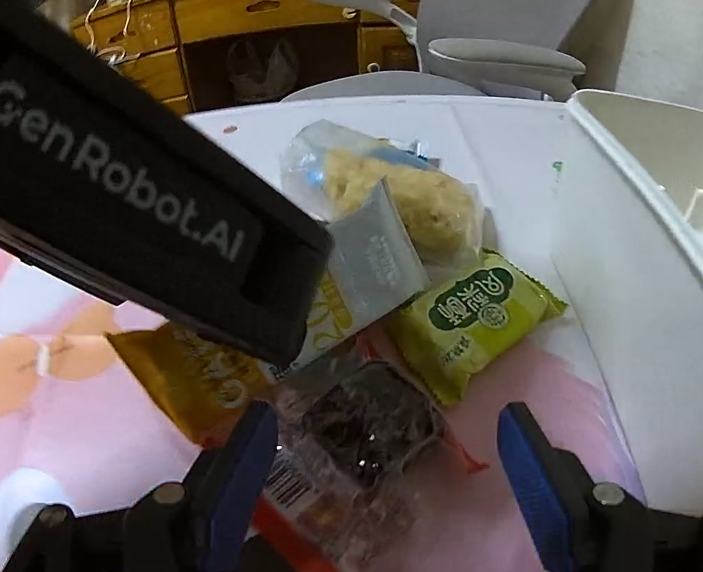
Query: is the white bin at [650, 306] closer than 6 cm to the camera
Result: Nope.
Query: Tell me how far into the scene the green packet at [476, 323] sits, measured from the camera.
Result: 16.8 cm.
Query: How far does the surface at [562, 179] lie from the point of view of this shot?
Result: 18.0 cm.
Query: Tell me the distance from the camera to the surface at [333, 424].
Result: 14.4 cm.
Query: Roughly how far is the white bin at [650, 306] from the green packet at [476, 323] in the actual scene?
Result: 7.1 cm.
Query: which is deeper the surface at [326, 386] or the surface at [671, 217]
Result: The surface at [326, 386].
